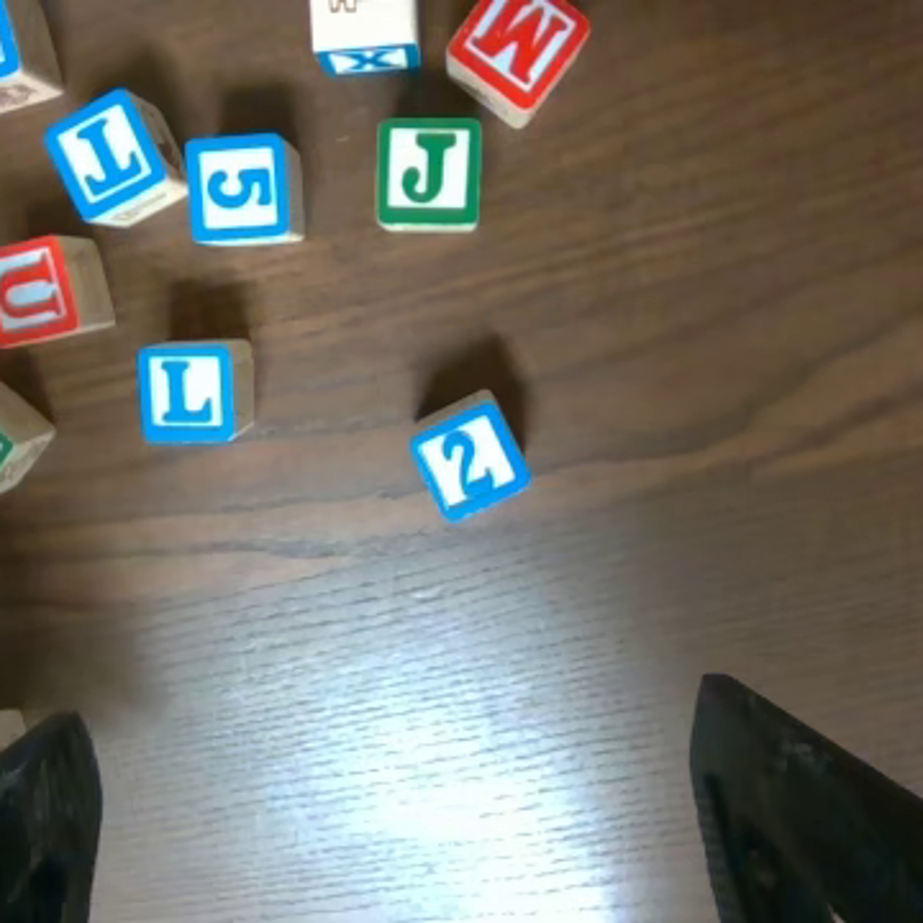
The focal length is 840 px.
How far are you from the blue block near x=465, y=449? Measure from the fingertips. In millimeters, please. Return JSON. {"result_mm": 170}
